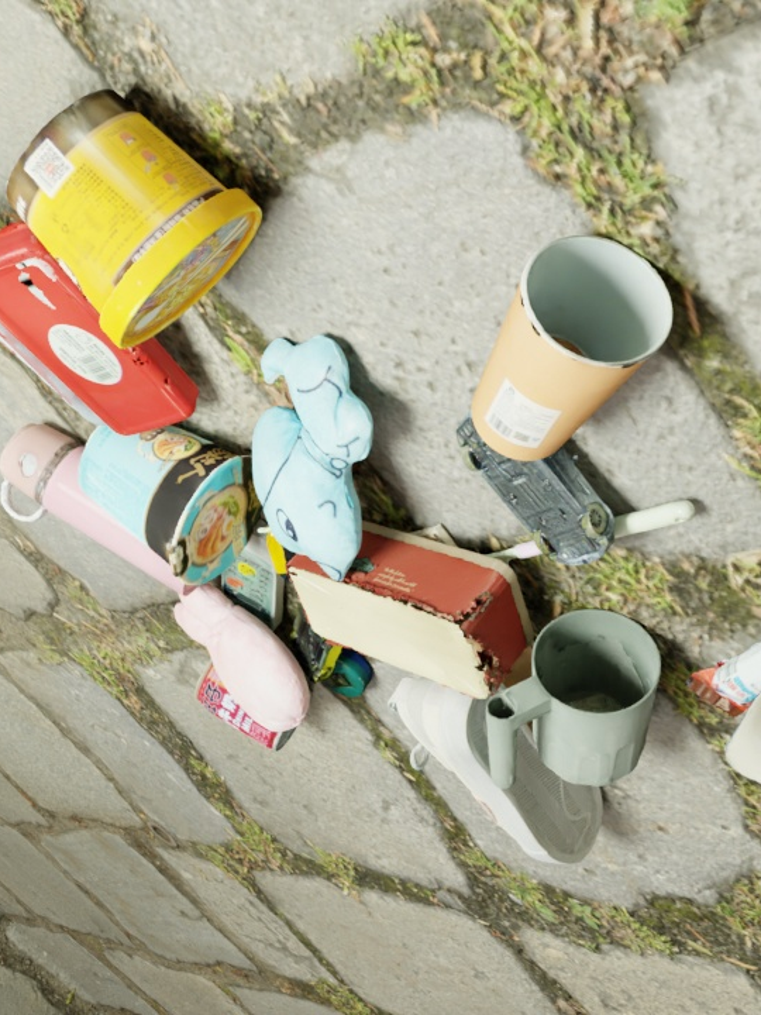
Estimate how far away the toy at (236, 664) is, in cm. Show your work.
Opposite edges: (196, 587), (298, 726)
Physical size ≈ 15.0 cm
Size in pixels = sqrt((298 - 196)^2 + (726 - 587)^2) = 172 px
Focal length ≈ 1290 px
Distance = focal length * physical size / size in pixels = 1290 * 15.0 / 172 = 112.5 cm
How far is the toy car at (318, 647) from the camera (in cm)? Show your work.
Opposite edges: (299, 604), (321, 682)
Physical size ≈ 6.7 cm
Size in pixels = sqrt((321 - 299)^2 + (682 - 604)^2) = 81 px
Distance = focal length * physical size / size in pixels = 1290 * 6.7 / 81 = 106.7 cm
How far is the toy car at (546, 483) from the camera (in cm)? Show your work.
Opposite edges: (468, 418), (593, 561)
Physical size ≈ 11.6 cm
Size in pixels = sqrt((593 - 468)^2 + (561 - 418)^2) = 190 px
Distance = focal length * physical size / size in pixels = 1290 * 11.6 / 190 = 78.8 cm
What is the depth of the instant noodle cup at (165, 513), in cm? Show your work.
Opposite edges: (78, 482), (248, 482)
Physical size ≈ 13.0 cm
Size in pixels = 248 - 78 = 170 px
Distance = focal length * physical size / size in pixels = 1290 * 13.0 / 170 = 98.6 cm
